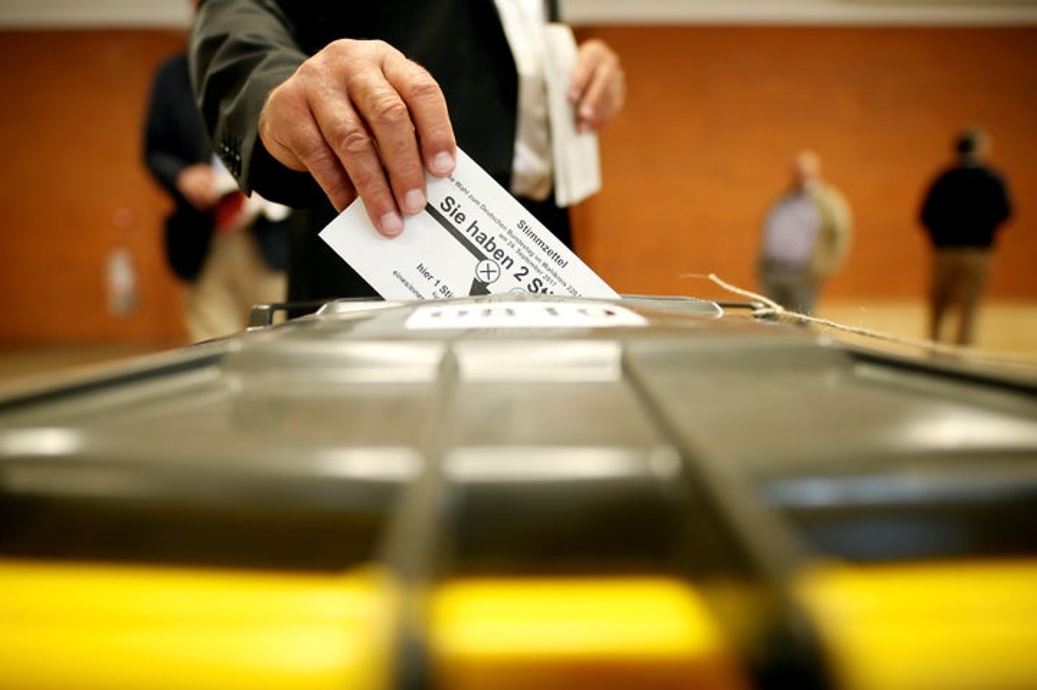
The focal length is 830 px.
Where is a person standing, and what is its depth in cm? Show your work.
Pixel: (211, 215)
Opposite edges: (159, 68), (245, 324)
Apparent size = √((245 - 159)² + (324 - 68)²) = 270 px
Actual size ≈ 80.9 cm
Distance = focal length × actual size / apparent size = 830 × 80.9 / 270 = 248.7 cm
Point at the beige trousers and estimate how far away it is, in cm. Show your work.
Pixel: (231, 287)
Opposite edges: (195, 342), (257, 247)
Apparent size = √((257 - 195)² + (342 - 247)²) = 113 px
Actual size ≈ 34.5 cm
Distance = focal length × actual size / apparent size = 830 × 34.5 / 113 = 253.4 cm
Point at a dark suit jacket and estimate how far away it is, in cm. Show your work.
Pixel: (182, 151)
Opposite edges: (156, 74), (271, 267)
Apparent size = √((271 - 156)² + (267 - 74)²) = 225 px
Actual size ≈ 67.0 cm
Distance = focal length × actual size / apparent size = 830 × 67.0 / 225 = 247.2 cm
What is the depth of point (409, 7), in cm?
144.7
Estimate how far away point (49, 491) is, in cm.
58.9
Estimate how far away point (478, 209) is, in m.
1.054
